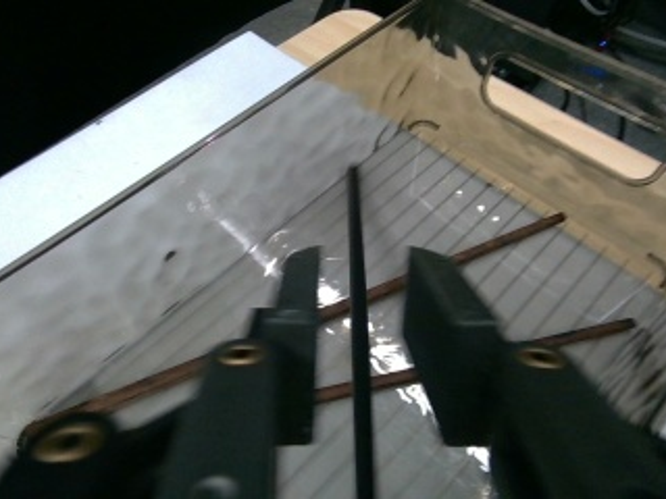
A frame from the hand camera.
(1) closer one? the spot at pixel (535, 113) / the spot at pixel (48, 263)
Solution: Looks like the spot at pixel (48, 263).
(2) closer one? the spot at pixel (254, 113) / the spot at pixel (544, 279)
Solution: Looks like the spot at pixel (254, 113).
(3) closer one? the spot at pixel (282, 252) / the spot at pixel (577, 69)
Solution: Looks like the spot at pixel (577, 69).
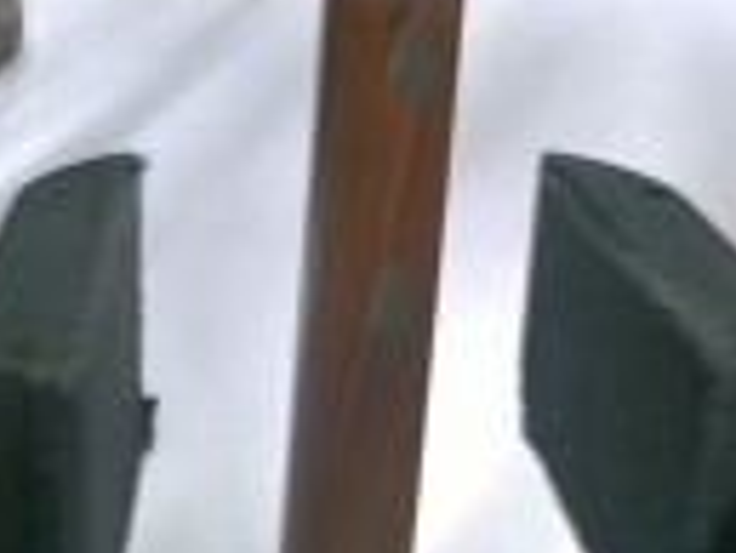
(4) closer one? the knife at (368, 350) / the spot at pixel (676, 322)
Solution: Looks like the spot at pixel (676, 322).
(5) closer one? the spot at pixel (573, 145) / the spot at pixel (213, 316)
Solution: Looks like the spot at pixel (213, 316).
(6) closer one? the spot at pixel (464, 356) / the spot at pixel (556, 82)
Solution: Looks like the spot at pixel (464, 356).
